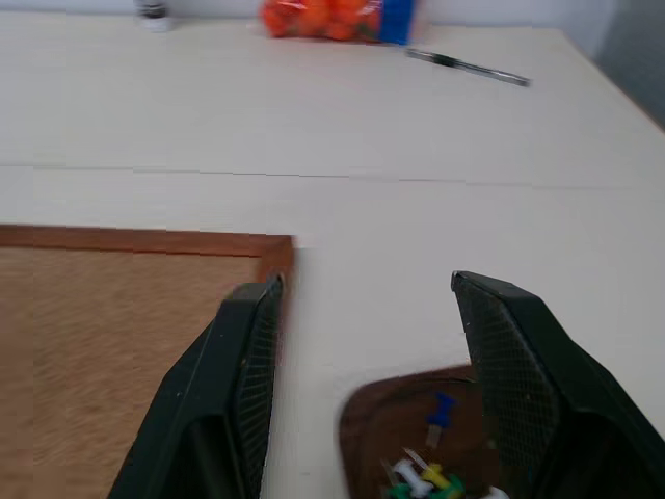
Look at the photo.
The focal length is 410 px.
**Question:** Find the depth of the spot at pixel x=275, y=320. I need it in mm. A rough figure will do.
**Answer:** 88 mm.

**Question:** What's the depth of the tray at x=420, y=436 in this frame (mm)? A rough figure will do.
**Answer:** 162 mm.

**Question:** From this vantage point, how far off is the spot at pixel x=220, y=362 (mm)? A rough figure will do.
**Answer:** 66 mm.

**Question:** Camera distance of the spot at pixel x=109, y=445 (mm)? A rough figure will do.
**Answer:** 160 mm.

